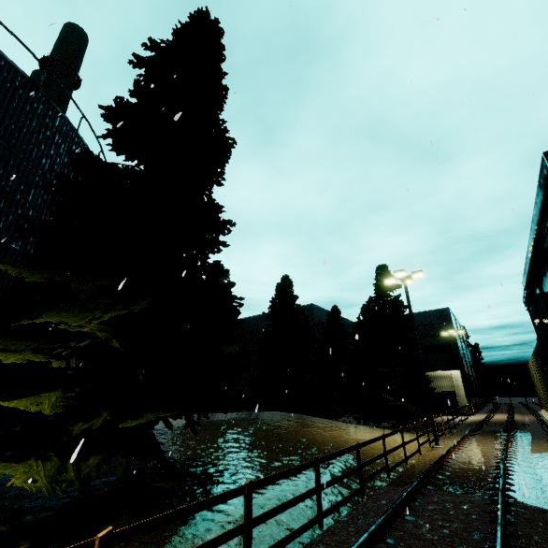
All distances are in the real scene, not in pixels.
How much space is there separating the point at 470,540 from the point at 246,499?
4.49 m

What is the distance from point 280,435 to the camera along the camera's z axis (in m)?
15.2

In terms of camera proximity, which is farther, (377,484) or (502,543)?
(377,484)

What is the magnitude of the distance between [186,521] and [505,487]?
8943mm

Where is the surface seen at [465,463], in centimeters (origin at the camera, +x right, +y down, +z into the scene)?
(779, 769, 1208)

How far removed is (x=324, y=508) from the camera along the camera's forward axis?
7629 millimetres

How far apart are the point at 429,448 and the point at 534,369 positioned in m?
6.70

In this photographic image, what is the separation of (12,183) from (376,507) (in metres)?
14.7

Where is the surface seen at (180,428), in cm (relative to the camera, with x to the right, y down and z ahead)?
(-451, 749, 1467)

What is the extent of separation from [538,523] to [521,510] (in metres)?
0.67

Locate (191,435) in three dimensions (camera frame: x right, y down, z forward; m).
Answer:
(-3.66, 7.19, 13.50)

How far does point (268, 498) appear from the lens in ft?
23.6

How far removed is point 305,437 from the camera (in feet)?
50.2

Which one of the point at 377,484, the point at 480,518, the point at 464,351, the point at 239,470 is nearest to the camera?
the point at 480,518

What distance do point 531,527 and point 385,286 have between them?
23.6 metres

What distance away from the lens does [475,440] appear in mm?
17454

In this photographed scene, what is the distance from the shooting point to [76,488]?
525 centimetres

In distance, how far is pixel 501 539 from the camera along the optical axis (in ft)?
17.6

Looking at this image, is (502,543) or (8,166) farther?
(8,166)

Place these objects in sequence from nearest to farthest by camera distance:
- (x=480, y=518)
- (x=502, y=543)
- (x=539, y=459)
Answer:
(x=502, y=543), (x=480, y=518), (x=539, y=459)

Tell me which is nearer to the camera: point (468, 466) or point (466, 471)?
point (466, 471)

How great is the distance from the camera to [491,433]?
2031cm

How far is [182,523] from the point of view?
588cm
